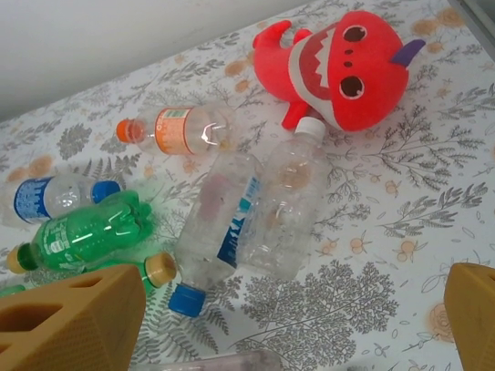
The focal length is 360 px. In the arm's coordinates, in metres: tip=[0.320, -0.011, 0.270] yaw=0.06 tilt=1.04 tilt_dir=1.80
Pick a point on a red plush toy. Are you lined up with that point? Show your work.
Red plush toy: at (351, 70)
Spot straight below the gripper: (376, 346)
Gap right in the picture ≈ 0.012 m (measured parallel to the ground, though from here the point appears left of the landing spot)
Gap up in the picture ≈ 0.229 m
Picture right, in the arm's axes = (cos(yaw), sin(yaw)) = (cos(0.06), sin(0.06)) = (0.998, 0.060)
Picture up, in the arm's axes = (-sin(yaw), cos(yaw)) = (-0.060, 0.998)
Move = gap right × picture right + gap up × picture up = 0.012 × (0.998, 0.060) + 0.229 × (-0.060, 0.998) = (-0.002, 0.229) m
New position = tip + move = (0.320, -0.011) + (-0.002, 0.229) = (0.318, 0.218) m
Distance to move = √((-0.002)² + 0.229²) = 0.229 m
Lined up (within 0.02 m)? 0.229 ≥ 0.02, so no
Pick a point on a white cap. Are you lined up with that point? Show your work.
White cap: at (311, 128)
Spot straight below the gripper: (376, 346)
Gap right in the picture ≈ -0.039 m
Gap up in the picture ≈ 0.200 m
Picture right, in the arm's axes = (cos(yaw), sin(yaw)) = (cos(0.06), sin(0.06)) = (0.998, 0.060)
Picture up, in the arm's axes = (-sin(yaw), cos(yaw)) = (-0.060, 0.998)
Move = gap right × picture right + gap up × picture up = -0.039 × (0.998, 0.060) + 0.200 × (-0.060, 0.998) = (-0.051, 0.197) m
New position = tip + move = (0.320, -0.011) + (-0.051, 0.197) = (0.269, 0.186) m
Distance to move = √((-0.051)² + 0.197²) = 0.203 m
Lined up (within 0.02 m)? 0.203 ≥ 0.02, so no
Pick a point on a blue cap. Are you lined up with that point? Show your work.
Blue cap: at (187, 300)
Spot straight below the gripper: (376, 346)
Gap right in the picture ≈ -0.159 m
Gap up in the picture ≈ 0.037 m
Picture right, in the arm's axes = (cos(yaw), sin(yaw)) = (cos(0.06), sin(0.06)) = (0.998, 0.060)
Picture up, in the arm's axes = (-sin(yaw), cos(yaw)) = (-0.060, 0.998)
Move = gap right × picture right + gap up × picture up = -0.159 × (0.998, 0.060) + 0.037 × (-0.060, 0.998) = (-0.161, 0.027) m
New position = tip + move = (0.320, -0.011) + (-0.161, 0.027) = (0.159, 0.016) m
Distance to move = √((-0.161)² + 0.027²) = 0.163 m
Lined up (within 0.02 m)? 0.163 ≥ 0.02, so no
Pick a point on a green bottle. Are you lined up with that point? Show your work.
Green bottle: at (87, 235)
Spot straight below the gripper: (376, 346)
Gap right in the picture ≈ -0.278 m
Gap up in the picture ≈ 0.102 m
Picture right, in the arm's axes = (cos(yaw), sin(yaw)) = (cos(0.06), sin(0.06)) = (0.998, 0.060)
Picture up, in the arm's axes = (-sin(yaw), cos(yaw)) = (-0.060, 0.998)
Move = gap right × picture right + gap up × picture up = -0.278 × (0.998, 0.060) + 0.102 × (-0.060, 0.998) = (-0.284, 0.085) m
New position = tip + move = (0.320, -0.011) + (-0.284, 0.085) = (0.036, 0.074) m
Distance to move = √((-0.284)² + 0.085²) = 0.296 m
Lined up (within 0.02 m)? 0.296 ≥ 0.02, so no
